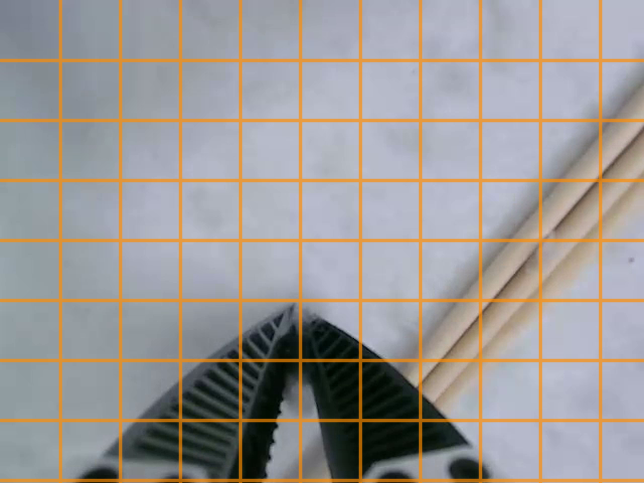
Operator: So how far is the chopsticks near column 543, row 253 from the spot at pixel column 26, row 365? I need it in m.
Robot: The spot at pixel column 26, row 365 lies at a distance from the chopsticks near column 543, row 253 of about 0.146 metres.
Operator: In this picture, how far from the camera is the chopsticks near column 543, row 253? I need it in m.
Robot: The chopsticks near column 543, row 253 have a depth from the camera of 0.113 metres.
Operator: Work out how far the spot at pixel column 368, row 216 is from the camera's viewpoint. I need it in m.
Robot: Along the camera's viewing axis, the spot at pixel column 368, row 216 is 0.114 metres out.
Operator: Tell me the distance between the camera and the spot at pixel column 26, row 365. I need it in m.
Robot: Measured from the camera, the spot at pixel column 26, row 365 is 0.132 metres away.
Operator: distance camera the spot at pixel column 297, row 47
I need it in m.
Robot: Judging by eye, the spot at pixel column 297, row 47 is 0.104 metres from the camera.
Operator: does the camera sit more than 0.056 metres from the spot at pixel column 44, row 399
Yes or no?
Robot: yes
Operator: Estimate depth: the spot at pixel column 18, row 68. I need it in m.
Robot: Along the camera's viewing axis, the spot at pixel column 18, row 68 is 0.108 metres out.
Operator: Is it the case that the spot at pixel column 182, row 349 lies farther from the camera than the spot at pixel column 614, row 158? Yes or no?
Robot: yes
